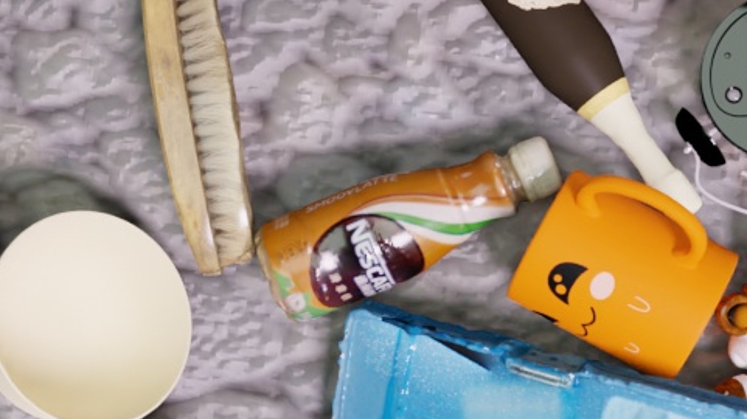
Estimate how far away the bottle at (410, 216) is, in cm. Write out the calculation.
Edges: (268, 280), (557, 164)
Real size ~ 17.0 cm
Apparent size = sqrt((557 - 268)**2 + (280 - 164)**2) = 311 px
Focal length ~ 1430 px
Distance = focal length * real size / apparent size = 1430 * 17.0 / 311 = 78.2 cm
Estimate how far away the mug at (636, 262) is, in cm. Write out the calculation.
Edges: (540, 222), (712, 315)
Real size ~ 10.1 cm
Apparent size = sqrt((712 - 540)**2 + (315 - 222)**2) = 196 px
Distance = focal length * real size / apparent size = 1430 * 10.1 / 196 = 73.7 cm
